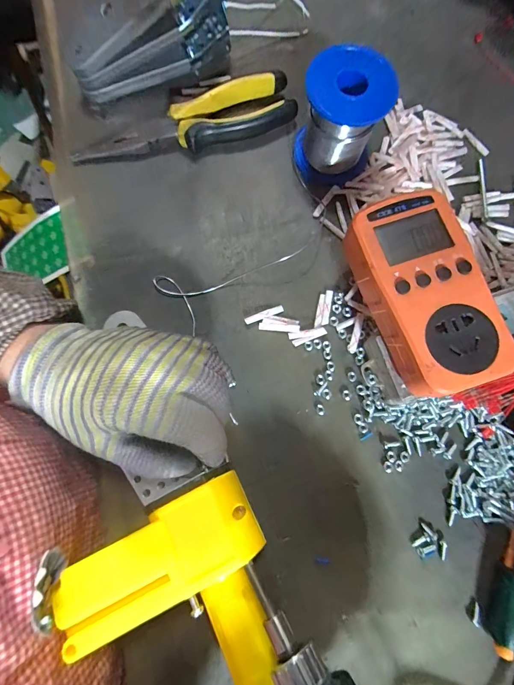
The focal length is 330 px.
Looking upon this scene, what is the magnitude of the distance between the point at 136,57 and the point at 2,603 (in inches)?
14.13

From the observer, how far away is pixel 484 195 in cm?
27.2

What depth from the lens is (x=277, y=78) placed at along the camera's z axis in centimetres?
27.1

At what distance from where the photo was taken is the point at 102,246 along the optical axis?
0.265 metres

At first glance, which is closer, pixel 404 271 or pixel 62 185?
pixel 404 271

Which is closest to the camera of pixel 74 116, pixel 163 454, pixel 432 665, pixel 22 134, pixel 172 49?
pixel 163 454

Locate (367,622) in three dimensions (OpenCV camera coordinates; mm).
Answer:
(74, 189, 220)

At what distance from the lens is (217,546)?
0.178 metres

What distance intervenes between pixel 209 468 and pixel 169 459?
0.079 feet

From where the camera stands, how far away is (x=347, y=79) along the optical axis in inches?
8.61

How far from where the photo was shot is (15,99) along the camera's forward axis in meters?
1.429

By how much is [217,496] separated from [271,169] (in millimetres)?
255

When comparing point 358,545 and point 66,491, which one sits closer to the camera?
point 66,491

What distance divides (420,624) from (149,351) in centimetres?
25.6

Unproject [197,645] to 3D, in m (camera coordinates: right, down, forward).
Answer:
(-0.039, 0.199, 0.214)

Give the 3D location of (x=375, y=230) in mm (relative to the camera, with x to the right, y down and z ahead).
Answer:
(74, -70, 203)

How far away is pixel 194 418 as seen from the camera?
0.169 meters

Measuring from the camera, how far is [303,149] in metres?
0.274

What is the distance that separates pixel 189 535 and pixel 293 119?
1.034ft

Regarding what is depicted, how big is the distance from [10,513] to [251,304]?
0.191 meters

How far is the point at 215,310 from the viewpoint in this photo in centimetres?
25.7

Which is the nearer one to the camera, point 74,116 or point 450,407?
point 450,407

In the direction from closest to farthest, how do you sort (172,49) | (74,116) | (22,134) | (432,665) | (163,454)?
1. (163,454)
2. (432,665)
3. (172,49)
4. (74,116)
5. (22,134)
